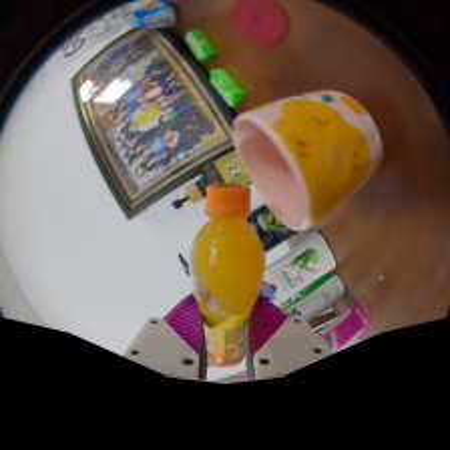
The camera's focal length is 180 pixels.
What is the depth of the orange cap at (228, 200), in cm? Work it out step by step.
Real size ≈ 1.5 cm
Edge pixels: (228, 185), (228, 215)
Size in the image = 215 - 185 = 30 px
Depth = focal length · real size / size in the image = 180 · 1.5 / 30 = 9.0 cm
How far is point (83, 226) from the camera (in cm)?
43.6
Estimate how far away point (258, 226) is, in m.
0.28
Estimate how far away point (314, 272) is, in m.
0.27
